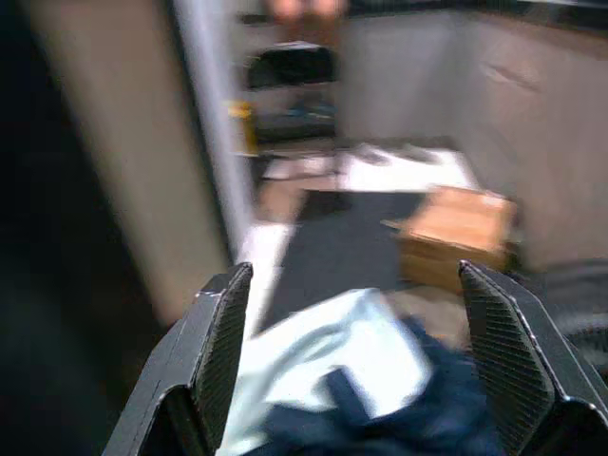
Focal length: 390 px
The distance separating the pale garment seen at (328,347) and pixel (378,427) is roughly 3.1 inches.
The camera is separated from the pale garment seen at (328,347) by 13.2 inches.
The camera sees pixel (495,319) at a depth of 3.5 inches.
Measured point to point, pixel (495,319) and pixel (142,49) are 37.9 inches apart.
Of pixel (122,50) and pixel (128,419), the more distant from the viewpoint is pixel (122,50).
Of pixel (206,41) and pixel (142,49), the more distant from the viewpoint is pixel (206,41).
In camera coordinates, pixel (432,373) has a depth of 11.5 inches.
